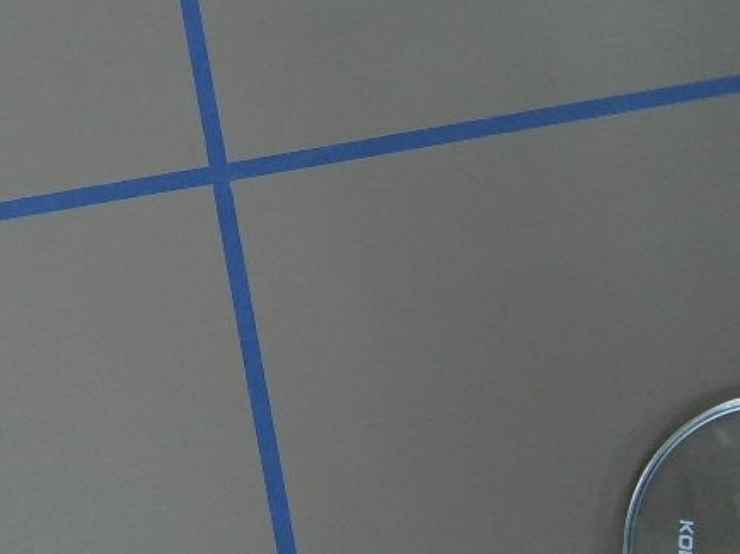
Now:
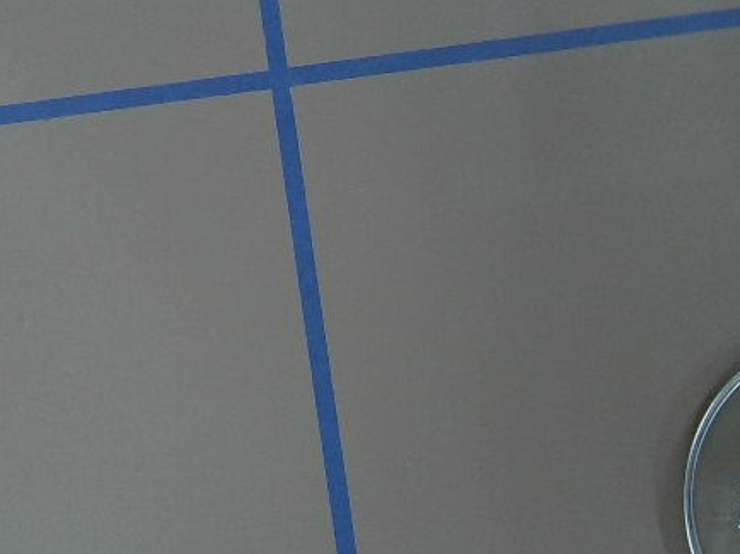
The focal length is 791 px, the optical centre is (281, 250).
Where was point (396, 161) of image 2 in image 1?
[335, 248]
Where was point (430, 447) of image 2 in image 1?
[380, 525]
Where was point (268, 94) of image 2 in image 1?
[209, 189]
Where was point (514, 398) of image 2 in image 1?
[458, 472]
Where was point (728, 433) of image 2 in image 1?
[665, 497]
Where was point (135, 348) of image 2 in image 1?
[89, 442]
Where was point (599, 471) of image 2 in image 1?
[544, 540]
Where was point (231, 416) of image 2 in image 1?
[185, 505]
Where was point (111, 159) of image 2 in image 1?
[60, 258]
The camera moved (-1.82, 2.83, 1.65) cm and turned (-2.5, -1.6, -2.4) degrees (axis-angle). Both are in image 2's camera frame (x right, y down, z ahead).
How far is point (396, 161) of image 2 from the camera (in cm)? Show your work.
Match in image 1: (335, 248)
Lens distortion: small
Corrected for the turn = (335, 248) rotated by (2.5, 1.6, 2.4) degrees = (358, 216)
Disparity in y = 216 - 161 = 55 px
Pixels from centre = 216 - 250 = -34 px
Depth = (focal length · move down - pixels from centre · move ahead) / disparity = (791 · 2.83 - (-34) · 1.65) / 55 = (2238.53 - (-56.1)) / 55 = 2294.63 / 55 = 41.7 cm
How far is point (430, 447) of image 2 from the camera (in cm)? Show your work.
Match in image 1: (380, 525)
Lens distortion: small
Corrected for the turn = (380, 525) rotated by (2.5, 1.6, 2.4) degrees = (390, 492)
Disparity in y = 492 - 447 = 45 px
Pixels from centre = 492 - 250 = 242 px
Depth = (focal length · move down - pixels from centre · move ahead) / disparity = (791 · 2.83 - 242 · 1.65) / 45 = (2238.53 - 399.3) / 45 = 1839.23 / 45 = 40.9 cm
